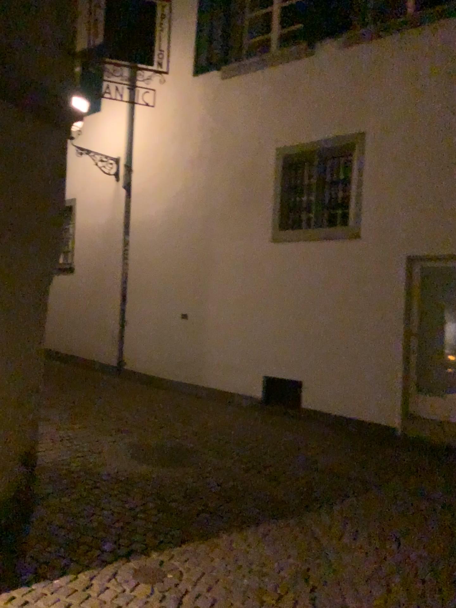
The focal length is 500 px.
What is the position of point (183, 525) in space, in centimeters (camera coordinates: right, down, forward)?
(-31, 162, 358)

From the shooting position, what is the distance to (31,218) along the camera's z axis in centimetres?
342

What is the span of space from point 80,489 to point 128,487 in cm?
38

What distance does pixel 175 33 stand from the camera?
4.24 m

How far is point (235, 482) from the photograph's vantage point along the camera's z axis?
4.47m

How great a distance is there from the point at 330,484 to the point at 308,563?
55.4 inches

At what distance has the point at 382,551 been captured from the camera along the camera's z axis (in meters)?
3.41

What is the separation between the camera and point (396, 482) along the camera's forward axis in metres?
4.65

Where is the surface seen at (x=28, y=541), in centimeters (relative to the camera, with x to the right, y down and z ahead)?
(-125, 153, 315)

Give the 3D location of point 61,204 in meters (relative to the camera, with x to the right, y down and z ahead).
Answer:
(-1.22, -0.69, 3.71)

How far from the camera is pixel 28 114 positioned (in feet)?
10.9

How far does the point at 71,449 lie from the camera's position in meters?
4.88

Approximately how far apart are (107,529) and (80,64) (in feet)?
11.1

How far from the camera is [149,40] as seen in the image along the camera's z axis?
391 cm

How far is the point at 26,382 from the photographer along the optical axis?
3.41m

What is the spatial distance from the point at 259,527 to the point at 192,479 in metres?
0.97
